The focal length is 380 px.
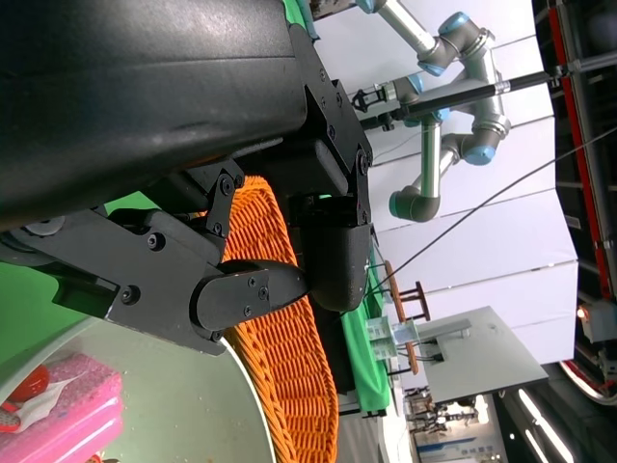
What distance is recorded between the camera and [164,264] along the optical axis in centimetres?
9.9

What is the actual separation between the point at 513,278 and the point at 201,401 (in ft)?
6.542

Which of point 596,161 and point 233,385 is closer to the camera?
point 233,385

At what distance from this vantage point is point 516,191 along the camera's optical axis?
1.892 m

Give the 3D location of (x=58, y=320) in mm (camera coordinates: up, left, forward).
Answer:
(-52, 153, 223)

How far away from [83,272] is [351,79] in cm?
183.9

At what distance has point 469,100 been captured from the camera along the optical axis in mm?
780

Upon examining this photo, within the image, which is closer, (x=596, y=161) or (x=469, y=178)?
(x=469, y=178)

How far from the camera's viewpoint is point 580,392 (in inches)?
173.79

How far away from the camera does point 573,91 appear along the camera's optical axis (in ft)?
11.348

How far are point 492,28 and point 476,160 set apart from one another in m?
0.623

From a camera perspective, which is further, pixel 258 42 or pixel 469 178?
pixel 469 178

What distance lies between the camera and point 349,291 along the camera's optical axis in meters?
0.156

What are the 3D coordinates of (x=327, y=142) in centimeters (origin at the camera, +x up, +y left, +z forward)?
(3.1, -0.4, 12.9)

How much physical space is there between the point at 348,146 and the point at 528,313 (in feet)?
7.241

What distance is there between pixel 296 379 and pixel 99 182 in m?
0.427

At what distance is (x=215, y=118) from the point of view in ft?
0.259

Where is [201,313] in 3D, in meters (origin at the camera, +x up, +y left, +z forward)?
(-0.023, 0.032, 0.108)

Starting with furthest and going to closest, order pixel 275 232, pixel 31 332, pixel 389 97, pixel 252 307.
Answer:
pixel 389 97, pixel 275 232, pixel 31 332, pixel 252 307

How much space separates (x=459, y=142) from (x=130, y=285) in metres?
1.682

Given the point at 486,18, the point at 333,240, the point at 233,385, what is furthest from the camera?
the point at 486,18

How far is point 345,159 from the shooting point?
0.138m

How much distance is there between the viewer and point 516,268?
1.906 m
